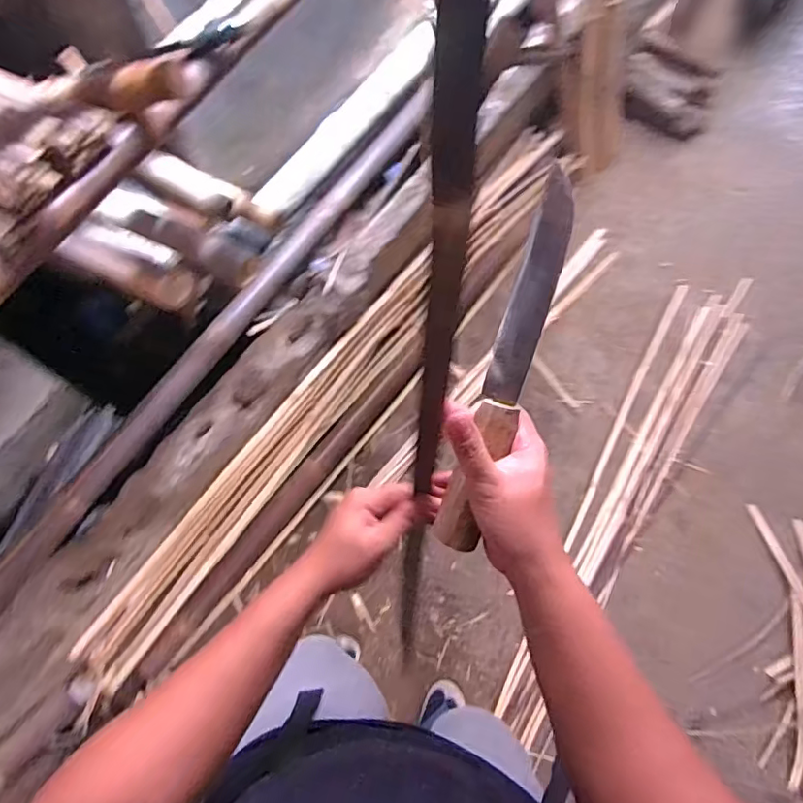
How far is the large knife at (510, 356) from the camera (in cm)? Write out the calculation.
Opposite edges: (570, 182), (448, 547)
Physical size across the line of sight ≈ 29.5 cm
Size in pixels = sqrt((570 - 448)^2 + (547 - 182)^2) = 385 px
Focal length ≈ 560 px
Depth = focal length * physical size / size in pixels = 560 * 29.5 / 385 = 42.9 cm
